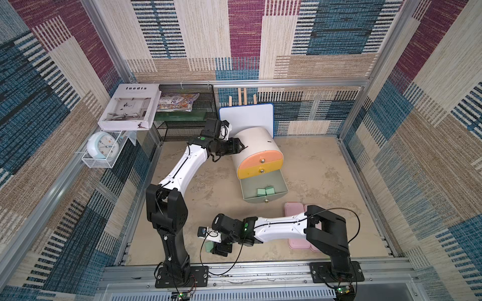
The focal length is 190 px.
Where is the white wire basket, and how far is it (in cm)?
(104, 148), 66.6 cm
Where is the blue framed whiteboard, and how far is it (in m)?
(261, 116), 1.069 m
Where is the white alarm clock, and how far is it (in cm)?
(100, 144), 65.8 cm
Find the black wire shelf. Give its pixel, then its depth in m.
(183, 111), 0.829 m
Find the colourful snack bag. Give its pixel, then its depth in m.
(179, 102), 0.855 m
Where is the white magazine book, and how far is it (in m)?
(132, 106), 0.764 m
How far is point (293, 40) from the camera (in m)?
0.819
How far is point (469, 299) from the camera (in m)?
0.576
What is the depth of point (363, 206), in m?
0.943
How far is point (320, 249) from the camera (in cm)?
48.0
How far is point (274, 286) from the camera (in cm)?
73.5
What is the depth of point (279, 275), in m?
0.765
